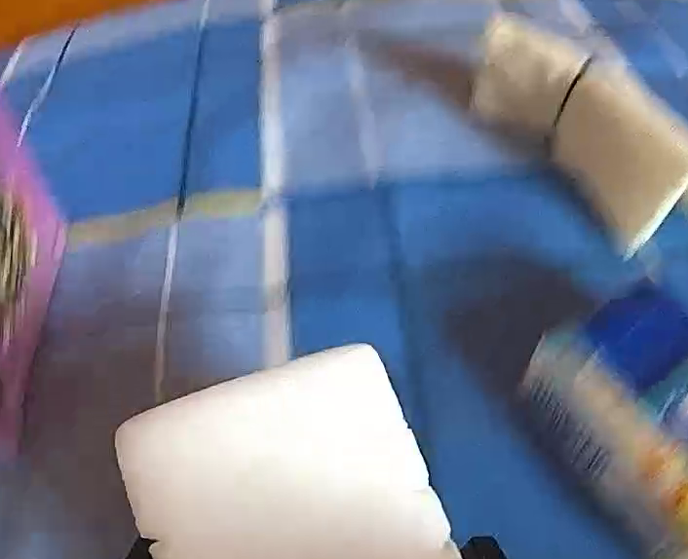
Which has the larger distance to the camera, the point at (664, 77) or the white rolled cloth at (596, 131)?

The point at (664, 77)

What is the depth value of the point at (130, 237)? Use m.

Approximately 0.25 m

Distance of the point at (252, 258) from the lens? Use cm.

Approximately 23 cm

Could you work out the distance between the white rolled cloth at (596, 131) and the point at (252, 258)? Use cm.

Approximately 15 cm

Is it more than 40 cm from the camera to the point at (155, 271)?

No

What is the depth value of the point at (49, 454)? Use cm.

Approximately 19 cm

